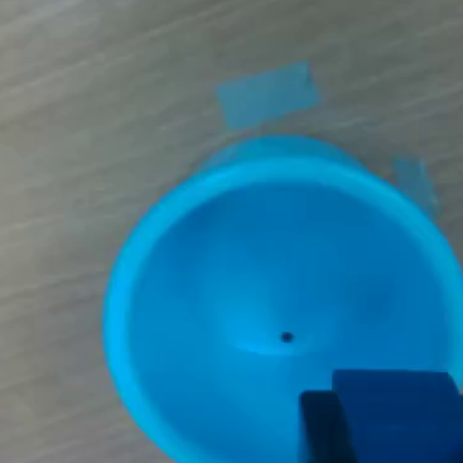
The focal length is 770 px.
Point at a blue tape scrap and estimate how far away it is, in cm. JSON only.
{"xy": [255, 100], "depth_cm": 26.9}
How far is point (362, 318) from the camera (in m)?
0.275
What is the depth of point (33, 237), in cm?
28.4
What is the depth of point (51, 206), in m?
0.281
